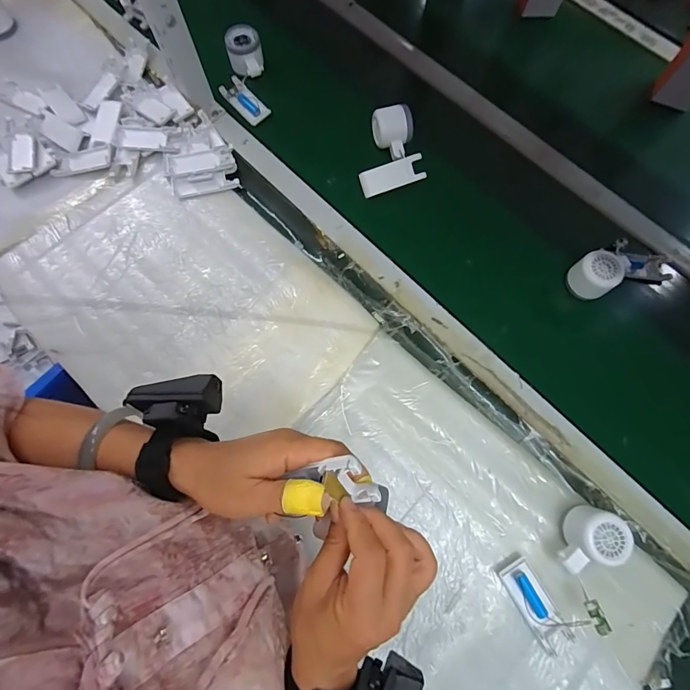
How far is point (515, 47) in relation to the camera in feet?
3.00

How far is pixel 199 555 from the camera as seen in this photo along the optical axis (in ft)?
0.90

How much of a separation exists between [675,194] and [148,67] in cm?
100.2

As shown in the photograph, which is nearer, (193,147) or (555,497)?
(555,497)

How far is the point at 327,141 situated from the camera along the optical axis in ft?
3.41

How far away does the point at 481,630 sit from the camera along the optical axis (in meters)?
0.48

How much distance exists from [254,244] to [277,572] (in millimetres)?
441

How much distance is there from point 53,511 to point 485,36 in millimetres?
1154

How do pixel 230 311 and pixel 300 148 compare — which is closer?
pixel 230 311

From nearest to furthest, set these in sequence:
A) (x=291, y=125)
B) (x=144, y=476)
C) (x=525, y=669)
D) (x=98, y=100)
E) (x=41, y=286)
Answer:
(x=144, y=476), (x=525, y=669), (x=41, y=286), (x=98, y=100), (x=291, y=125)

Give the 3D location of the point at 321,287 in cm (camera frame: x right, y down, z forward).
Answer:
(-3.5, -8.4, 59.0)

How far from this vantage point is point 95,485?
0.26m

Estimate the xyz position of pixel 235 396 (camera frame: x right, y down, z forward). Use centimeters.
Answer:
(-14.8, 7.0, 54.3)

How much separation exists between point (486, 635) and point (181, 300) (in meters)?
0.59

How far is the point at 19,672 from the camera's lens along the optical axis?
16.8 centimetres

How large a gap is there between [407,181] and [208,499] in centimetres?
54.9

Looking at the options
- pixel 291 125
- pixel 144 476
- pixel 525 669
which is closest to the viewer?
pixel 144 476

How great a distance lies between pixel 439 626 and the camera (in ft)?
1.57

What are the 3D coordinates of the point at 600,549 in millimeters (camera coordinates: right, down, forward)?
(286, 229, 452)

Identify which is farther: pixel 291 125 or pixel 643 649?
pixel 291 125

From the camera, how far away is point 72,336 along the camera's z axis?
57.2 cm

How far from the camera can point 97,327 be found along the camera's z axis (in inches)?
22.71

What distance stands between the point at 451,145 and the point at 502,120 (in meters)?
0.12
